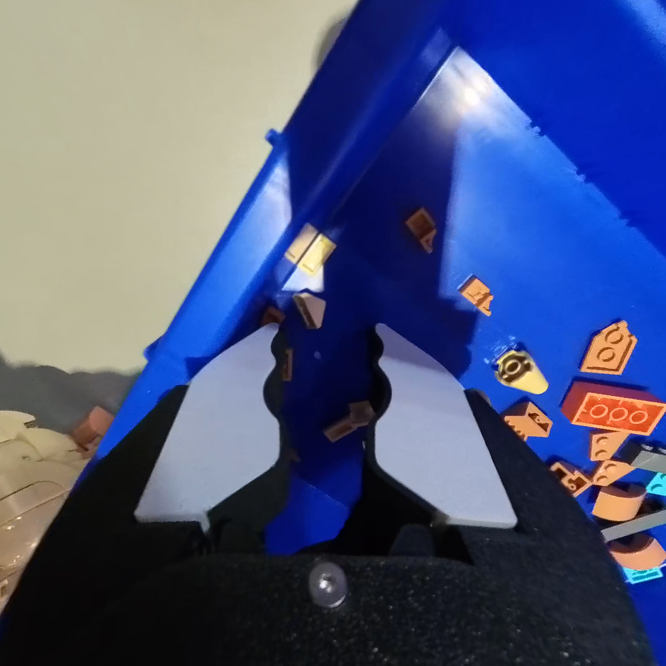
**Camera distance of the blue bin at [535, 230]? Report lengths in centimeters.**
12.8 cm

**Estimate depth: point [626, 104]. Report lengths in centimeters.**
8.5 cm

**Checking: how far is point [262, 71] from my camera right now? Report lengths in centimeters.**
11.8 cm

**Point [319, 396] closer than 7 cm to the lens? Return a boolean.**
false

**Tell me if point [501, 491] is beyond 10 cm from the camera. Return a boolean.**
false

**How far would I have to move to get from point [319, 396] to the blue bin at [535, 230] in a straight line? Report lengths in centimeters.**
11.2 cm

